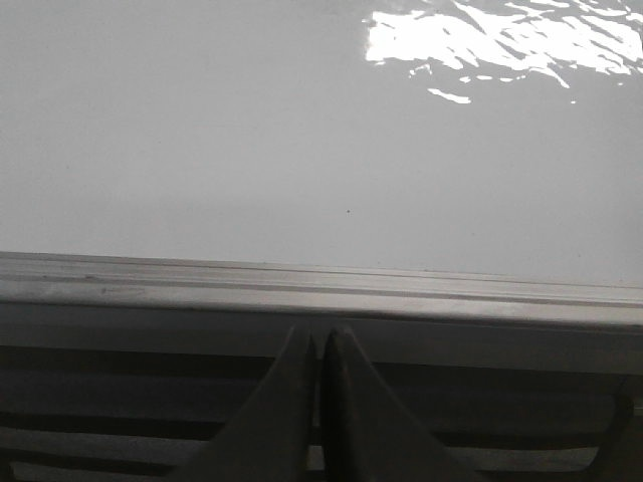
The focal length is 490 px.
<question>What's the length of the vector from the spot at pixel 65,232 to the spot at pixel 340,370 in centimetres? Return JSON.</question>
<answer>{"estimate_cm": 15.6}</answer>
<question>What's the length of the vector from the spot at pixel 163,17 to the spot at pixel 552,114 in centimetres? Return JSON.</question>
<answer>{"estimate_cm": 17.0}</answer>
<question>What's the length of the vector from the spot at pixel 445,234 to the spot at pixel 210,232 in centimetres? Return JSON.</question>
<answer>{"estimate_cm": 9.7}</answer>
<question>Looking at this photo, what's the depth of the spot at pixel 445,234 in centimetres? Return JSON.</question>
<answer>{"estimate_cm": 20.5}</answer>
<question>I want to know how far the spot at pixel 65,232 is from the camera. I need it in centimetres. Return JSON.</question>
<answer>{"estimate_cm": 20.3}</answer>
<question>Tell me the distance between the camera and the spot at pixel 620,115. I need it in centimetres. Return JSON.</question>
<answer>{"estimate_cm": 21.1}</answer>
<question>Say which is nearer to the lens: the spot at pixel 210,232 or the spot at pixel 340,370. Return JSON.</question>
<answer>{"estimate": "spot at pixel 340,370"}</answer>
